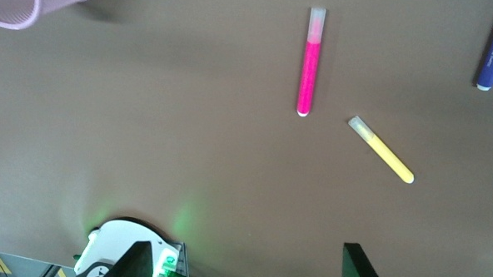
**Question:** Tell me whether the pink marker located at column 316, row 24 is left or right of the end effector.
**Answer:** right

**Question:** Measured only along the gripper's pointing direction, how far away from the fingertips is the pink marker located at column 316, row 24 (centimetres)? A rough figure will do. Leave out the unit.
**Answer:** 20

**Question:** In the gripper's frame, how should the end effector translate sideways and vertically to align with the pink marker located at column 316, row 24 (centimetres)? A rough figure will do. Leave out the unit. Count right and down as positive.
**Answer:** 6, -17

